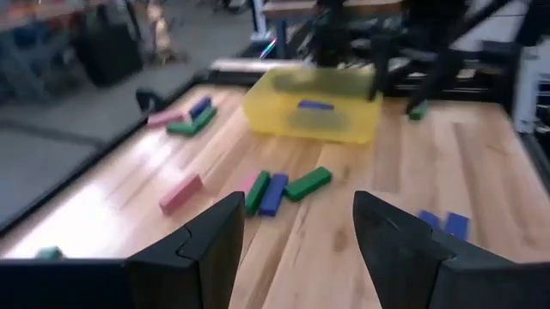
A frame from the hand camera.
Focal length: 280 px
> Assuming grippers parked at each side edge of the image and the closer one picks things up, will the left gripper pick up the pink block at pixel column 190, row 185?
Yes.
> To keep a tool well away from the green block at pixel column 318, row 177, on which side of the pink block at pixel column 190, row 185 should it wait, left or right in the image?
Left.
